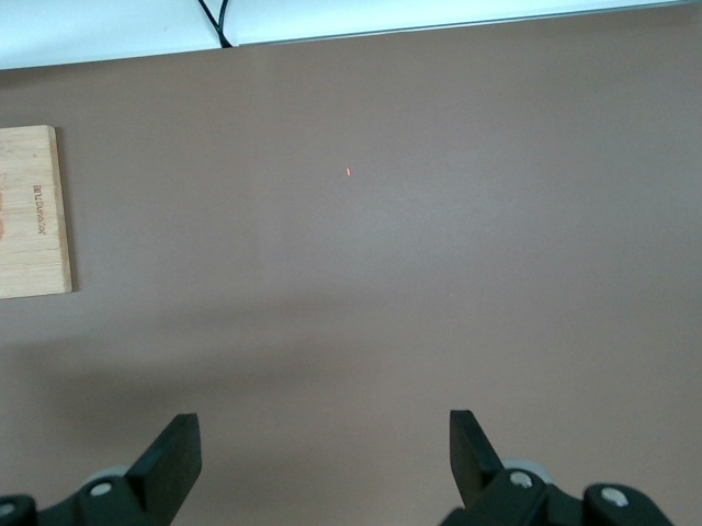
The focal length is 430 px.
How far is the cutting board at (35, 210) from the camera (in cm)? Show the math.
Physical size: about 23.8 cm
Endpoints: (35, 126), (35, 295)
Size in the image = 295 - 126 = 169 px
Distance = focal length * physical size / size in the image = 430 * 23.8 / 169 = 60.6 cm
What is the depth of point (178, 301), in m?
0.613
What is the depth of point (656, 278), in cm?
61.6
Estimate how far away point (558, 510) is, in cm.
9.9
